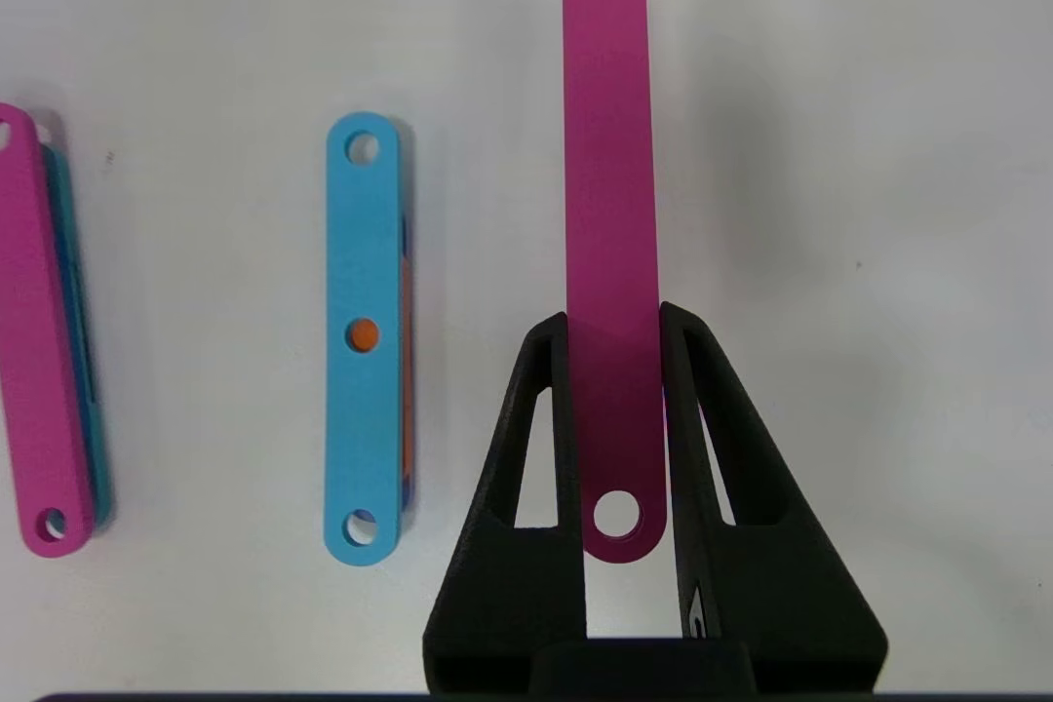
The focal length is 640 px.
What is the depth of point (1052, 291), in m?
0.16
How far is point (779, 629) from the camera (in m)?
0.07
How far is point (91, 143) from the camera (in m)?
0.19
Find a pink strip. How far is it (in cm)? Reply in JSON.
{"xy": [609, 167], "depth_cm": 13.0}
